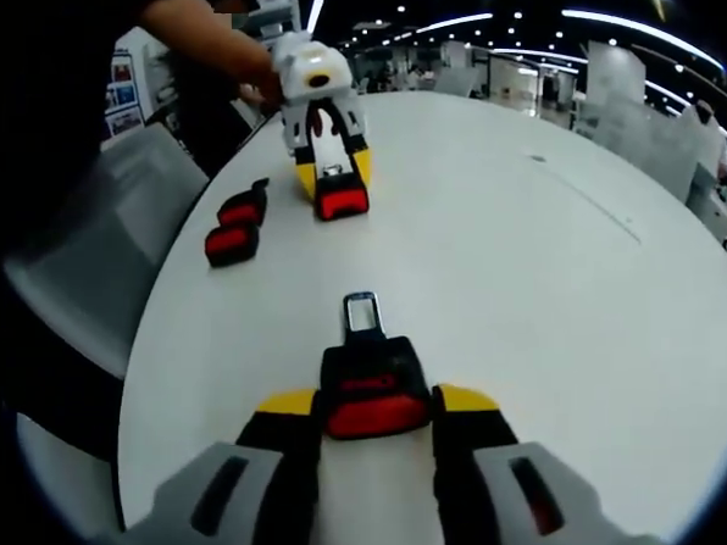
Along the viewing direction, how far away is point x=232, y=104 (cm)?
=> I'd estimate 90.7cm.
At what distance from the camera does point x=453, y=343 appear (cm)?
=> I'd estimate 14.7cm.
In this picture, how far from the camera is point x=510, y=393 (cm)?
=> It's 11.8cm away.
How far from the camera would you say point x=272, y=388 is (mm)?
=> Close to 137mm.
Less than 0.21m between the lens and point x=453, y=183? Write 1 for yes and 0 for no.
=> 0
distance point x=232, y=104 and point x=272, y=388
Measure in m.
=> 1.289m
